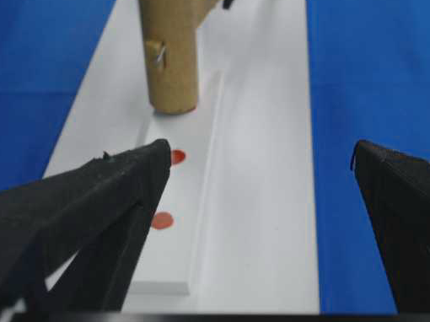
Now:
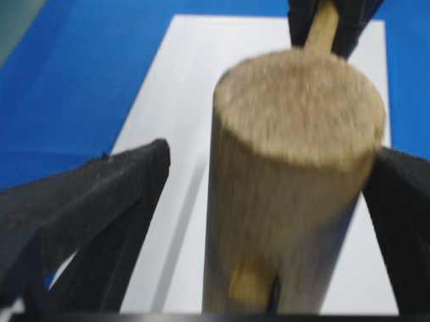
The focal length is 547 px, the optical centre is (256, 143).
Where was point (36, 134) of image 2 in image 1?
[13, 81]
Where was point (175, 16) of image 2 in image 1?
out of view
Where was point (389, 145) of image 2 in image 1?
[309, 69]
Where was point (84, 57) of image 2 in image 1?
[48, 18]
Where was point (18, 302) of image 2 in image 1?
on the gripper
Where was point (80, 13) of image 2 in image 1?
out of view
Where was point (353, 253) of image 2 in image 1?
[280, 145]
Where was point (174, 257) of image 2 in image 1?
hidden
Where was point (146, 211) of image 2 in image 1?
on the gripper
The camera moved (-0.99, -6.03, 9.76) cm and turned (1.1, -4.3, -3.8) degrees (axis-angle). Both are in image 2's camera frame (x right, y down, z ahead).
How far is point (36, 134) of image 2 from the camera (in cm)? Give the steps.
Same point in image 1: (13, 81)
Lens distortion: small
Corrected for the turn = (13, 81) rotated by (-1.1, 4.3, 3.8) degrees = (65, 79)
Disparity in y = 79 - 134 = -55 px
Pixels from centre = 79 - 143 = -64 px
Depth = (focal length * move down - pixels from centre * move ahead) / disparity = (547 * (-6.03) - (-64) * 9.76) / (-55) = (-3298.41 - (-624.64)) / (-55) = -2673.77 / (-55) = 48.6 cm
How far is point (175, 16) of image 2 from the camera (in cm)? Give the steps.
Same point in image 1: out of view, so can't triangulate
Depth ≈ 60.2 cm
